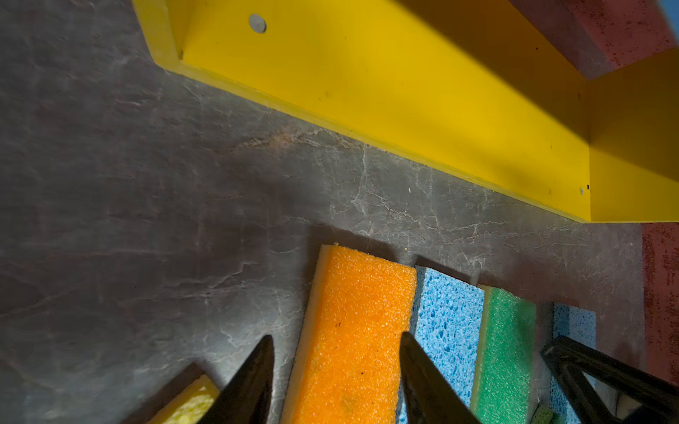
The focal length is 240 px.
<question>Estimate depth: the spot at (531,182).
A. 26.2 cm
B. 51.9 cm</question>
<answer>A. 26.2 cm</answer>
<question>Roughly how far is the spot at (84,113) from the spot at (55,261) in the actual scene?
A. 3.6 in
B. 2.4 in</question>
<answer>B. 2.4 in</answer>
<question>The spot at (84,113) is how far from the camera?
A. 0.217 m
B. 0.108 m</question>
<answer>B. 0.108 m</answer>
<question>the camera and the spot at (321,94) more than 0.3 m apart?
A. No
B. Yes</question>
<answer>A. No</answer>
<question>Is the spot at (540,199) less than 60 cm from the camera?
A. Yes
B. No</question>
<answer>A. Yes</answer>
